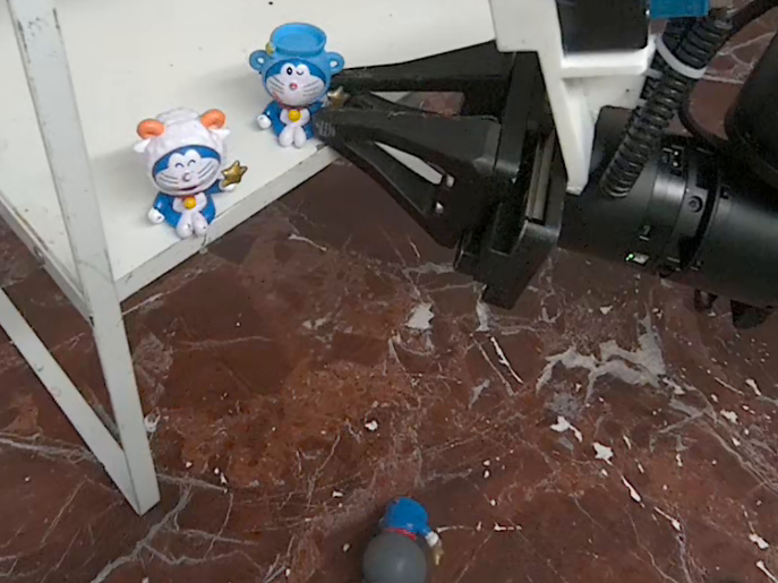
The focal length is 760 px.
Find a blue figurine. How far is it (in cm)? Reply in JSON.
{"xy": [298, 67], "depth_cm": 30.7}
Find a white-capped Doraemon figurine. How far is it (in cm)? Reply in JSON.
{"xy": [178, 137], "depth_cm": 27.2}
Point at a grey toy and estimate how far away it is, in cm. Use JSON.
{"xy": [396, 557], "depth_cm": 35.5}
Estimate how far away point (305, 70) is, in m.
0.31
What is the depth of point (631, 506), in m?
0.40
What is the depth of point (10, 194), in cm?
30.8
